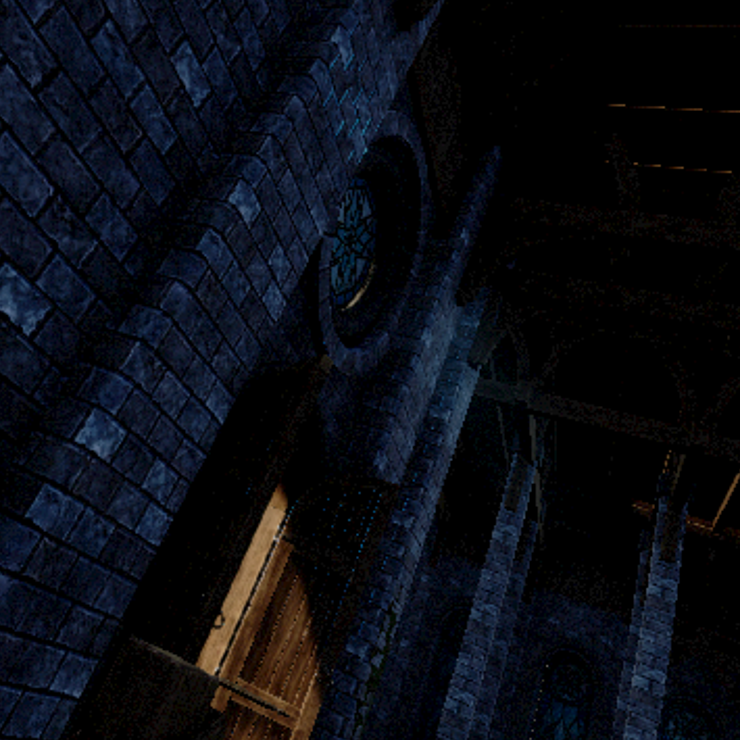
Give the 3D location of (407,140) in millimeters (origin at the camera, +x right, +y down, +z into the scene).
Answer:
(366, -2327, 6427)

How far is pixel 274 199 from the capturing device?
397cm

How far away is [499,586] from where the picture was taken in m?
14.8

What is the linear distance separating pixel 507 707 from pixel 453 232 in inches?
665

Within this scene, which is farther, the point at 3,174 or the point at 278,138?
the point at 278,138

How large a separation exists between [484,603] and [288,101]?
1277 cm

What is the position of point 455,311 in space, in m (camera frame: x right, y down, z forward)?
(1.04, -0.80, 8.40)

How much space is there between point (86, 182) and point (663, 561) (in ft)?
46.5

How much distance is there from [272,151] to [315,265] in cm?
159

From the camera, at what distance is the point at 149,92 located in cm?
316

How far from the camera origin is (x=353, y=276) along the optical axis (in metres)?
6.82

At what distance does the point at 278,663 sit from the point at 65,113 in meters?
4.67

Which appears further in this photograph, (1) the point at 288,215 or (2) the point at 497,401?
(2) the point at 497,401

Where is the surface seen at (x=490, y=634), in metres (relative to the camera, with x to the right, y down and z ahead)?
(2.31, 5.03, 14.51)

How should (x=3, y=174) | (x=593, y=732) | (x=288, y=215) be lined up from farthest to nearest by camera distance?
1. (x=593, y=732)
2. (x=288, y=215)
3. (x=3, y=174)

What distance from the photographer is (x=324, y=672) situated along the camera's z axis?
5.88 metres

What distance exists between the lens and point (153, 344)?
330cm

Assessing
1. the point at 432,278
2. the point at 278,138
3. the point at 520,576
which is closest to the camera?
the point at 278,138

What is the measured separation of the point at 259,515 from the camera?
13.5ft

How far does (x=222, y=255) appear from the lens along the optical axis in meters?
3.63

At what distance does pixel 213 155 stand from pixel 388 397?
3.94m

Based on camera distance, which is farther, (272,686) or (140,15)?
(272,686)

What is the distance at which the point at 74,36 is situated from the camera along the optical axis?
8.75 feet
